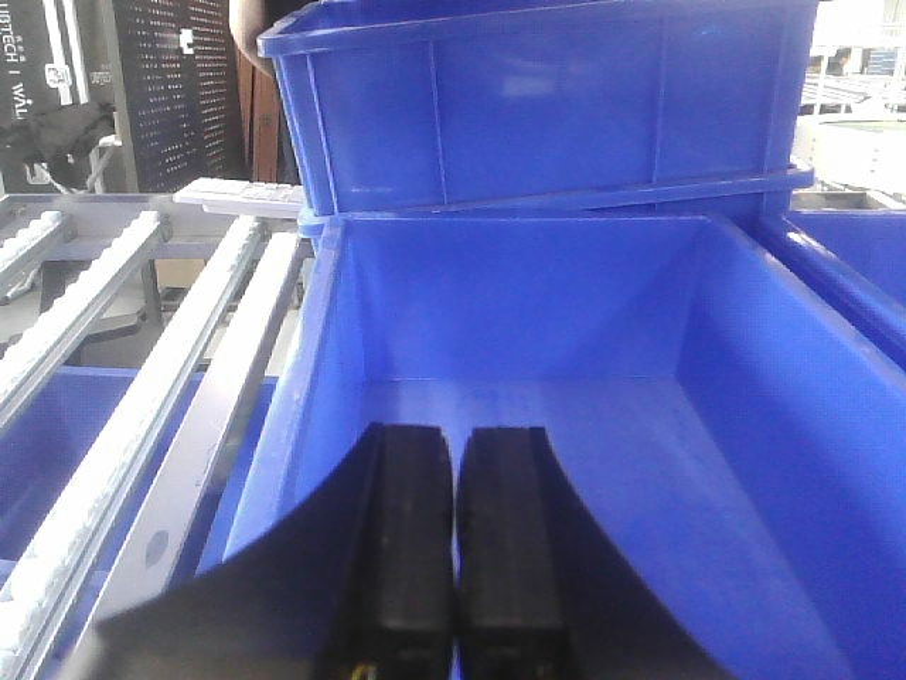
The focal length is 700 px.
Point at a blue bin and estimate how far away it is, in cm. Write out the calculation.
Position in the image: (445, 102)
Edges: (287, 109), (799, 93)
Span in the image = sqrt((799 - 287)**2 + (109 - 93)**2) = 512 px
True span ~ 42.9 cm
Depth = focal length * true span / span in the image = 700 * 42.9 / 512 = 58.7 cm
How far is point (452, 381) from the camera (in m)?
0.669
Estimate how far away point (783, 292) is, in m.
0.495
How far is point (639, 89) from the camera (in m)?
0.587
